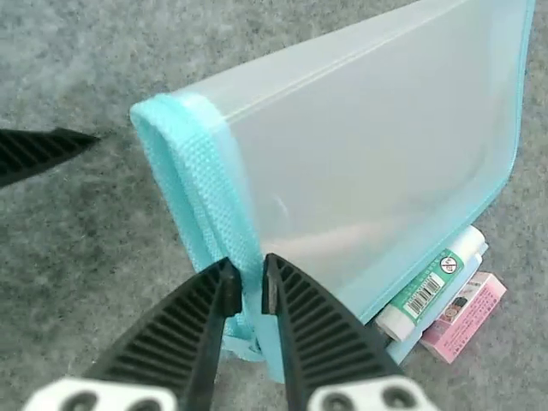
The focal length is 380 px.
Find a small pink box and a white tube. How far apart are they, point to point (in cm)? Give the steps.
Small pink box: pixel (467, 314), depth ≈ 23.2 cm
White tube: pixel (429, 287), depth ≈ 22.8 cm
Difference across the image ≈ 2.9 cm
Depth difference = 23.2 - 22.8 = 0.4 cm
Distance = √(difference across the image² + depth difference²) = √(2.9² + 0.4²) = 2.9 cm
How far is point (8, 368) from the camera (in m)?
0.19
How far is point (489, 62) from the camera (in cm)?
22.3
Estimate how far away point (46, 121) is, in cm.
19.7
